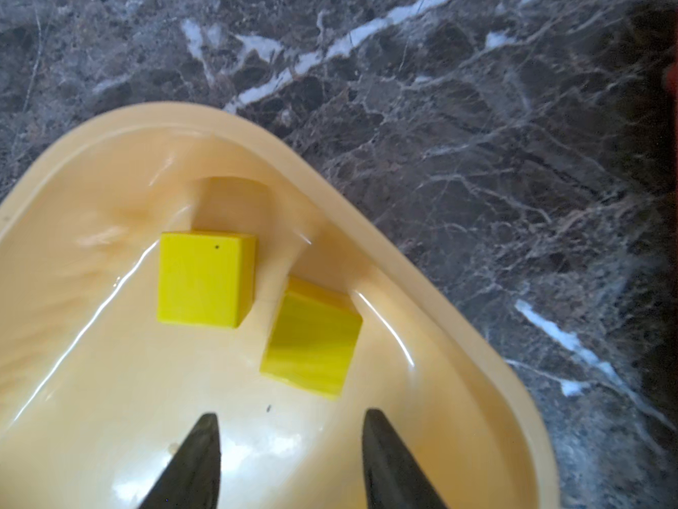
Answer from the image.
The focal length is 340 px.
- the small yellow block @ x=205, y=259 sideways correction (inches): left: 1.2
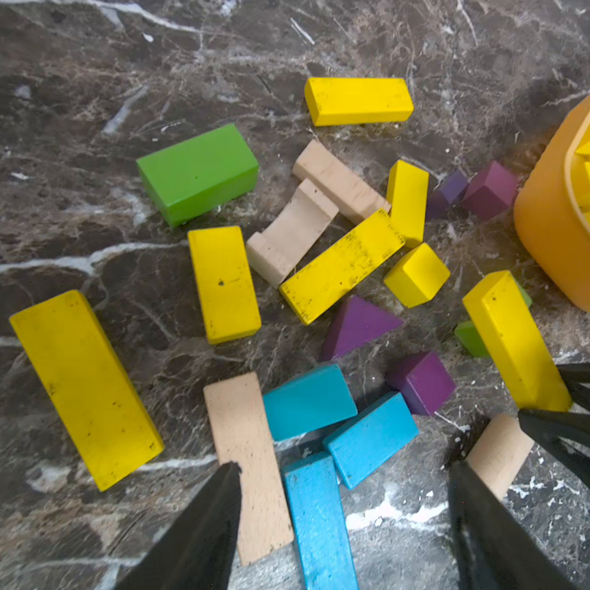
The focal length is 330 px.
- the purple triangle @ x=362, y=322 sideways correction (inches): right: 0.5
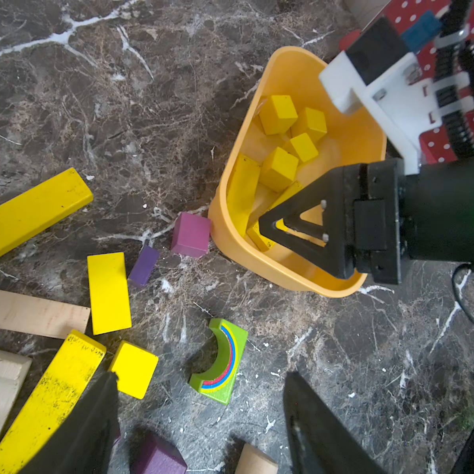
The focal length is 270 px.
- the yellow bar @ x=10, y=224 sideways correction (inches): left: 5.9
